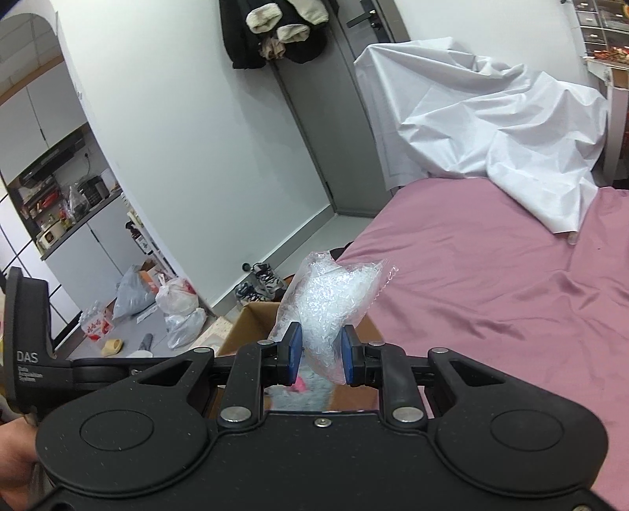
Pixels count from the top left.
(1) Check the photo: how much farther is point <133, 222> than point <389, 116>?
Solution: 617 millimetres
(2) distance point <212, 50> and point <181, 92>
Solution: 263 millimetres
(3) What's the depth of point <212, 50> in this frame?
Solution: 1035 millimetres
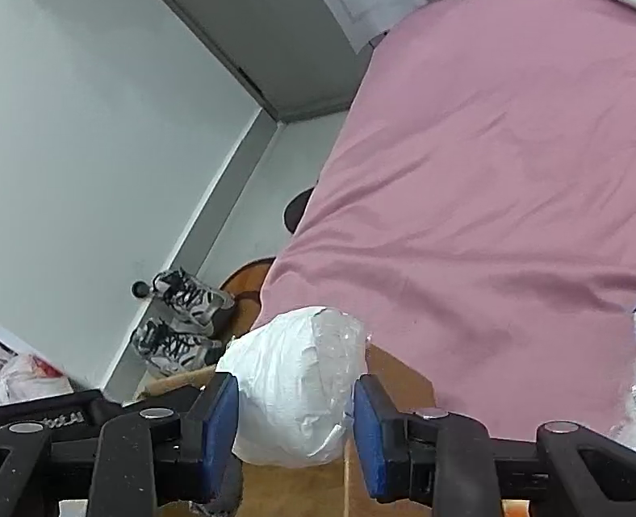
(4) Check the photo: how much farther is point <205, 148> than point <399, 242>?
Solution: 1118 millimetres
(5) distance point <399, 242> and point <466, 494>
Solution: 356 millimetres
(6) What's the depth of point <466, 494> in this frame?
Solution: 72 millimetres
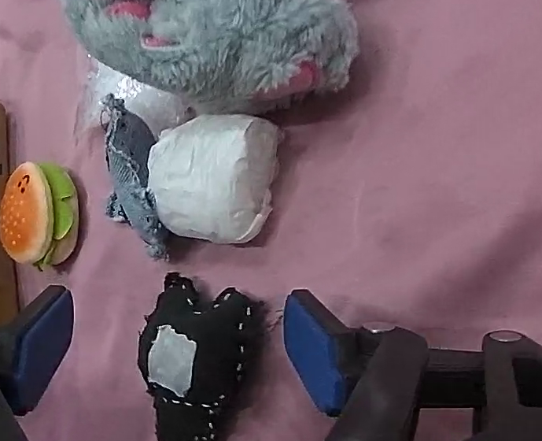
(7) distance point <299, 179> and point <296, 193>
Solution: 5 millimetres
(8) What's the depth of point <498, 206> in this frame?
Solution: 151 millimetres
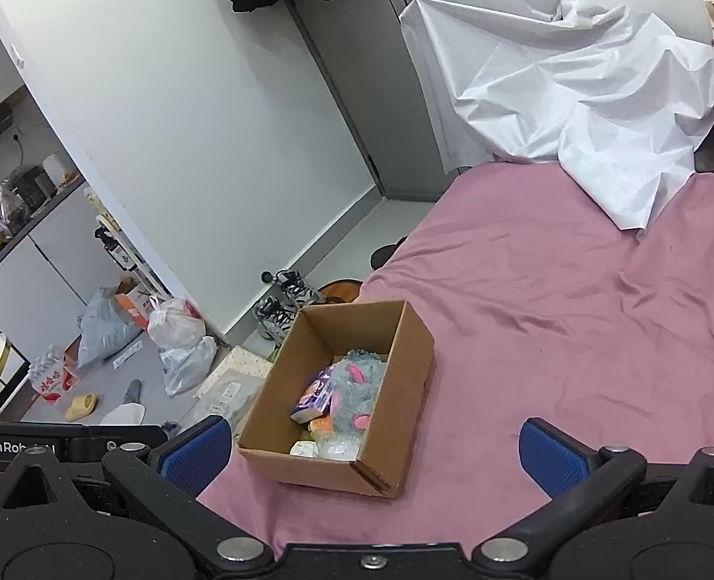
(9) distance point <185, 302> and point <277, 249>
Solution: 388 millimetres
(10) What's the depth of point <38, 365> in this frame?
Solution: 1879 millimetres
